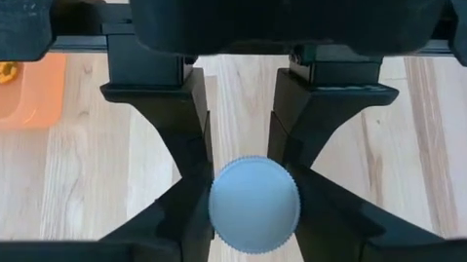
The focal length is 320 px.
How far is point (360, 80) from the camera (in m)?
0.103
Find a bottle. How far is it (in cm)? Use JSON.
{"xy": [0, 71], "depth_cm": 36.1}
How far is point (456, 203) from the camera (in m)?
0.273
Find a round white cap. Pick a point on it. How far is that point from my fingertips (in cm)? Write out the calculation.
Where the fingertips would meet: pixel (252, 177), depth: about 11.0 cm
Round white cap: pixel (253, 193), depth: about 8.8 cm
Forward = object depth - fingertip depth = 8.8 - 11.0 = -2.2 cm
Right of the fingertips: about -0.1 cm
Down from the fingertips: about 0.1 cm
Distance = sqrt(forward^2 + right^2 + down^2) = sqrt((-2.2)^2 + (-0.1)^2 + 0.1^2) = 2.2 cm
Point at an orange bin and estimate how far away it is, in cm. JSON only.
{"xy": [37, 89], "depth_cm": 30.4}
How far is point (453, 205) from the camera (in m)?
0.273
